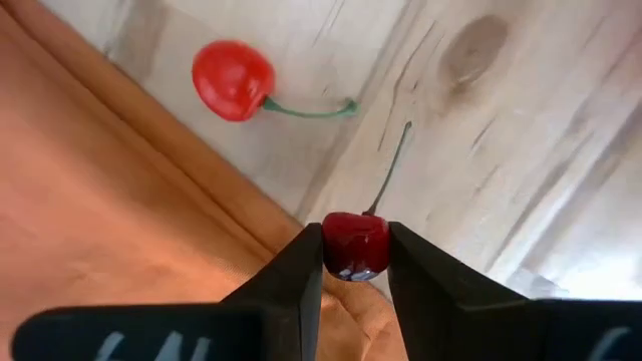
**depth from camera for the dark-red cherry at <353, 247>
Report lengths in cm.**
9.4

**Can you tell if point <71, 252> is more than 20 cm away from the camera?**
Nope

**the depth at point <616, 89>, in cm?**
12.0

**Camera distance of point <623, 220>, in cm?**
13.2

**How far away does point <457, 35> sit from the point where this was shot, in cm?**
11.3

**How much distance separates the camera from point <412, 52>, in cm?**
11.4

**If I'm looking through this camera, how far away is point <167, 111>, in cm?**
11.6

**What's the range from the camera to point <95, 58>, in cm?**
11.0

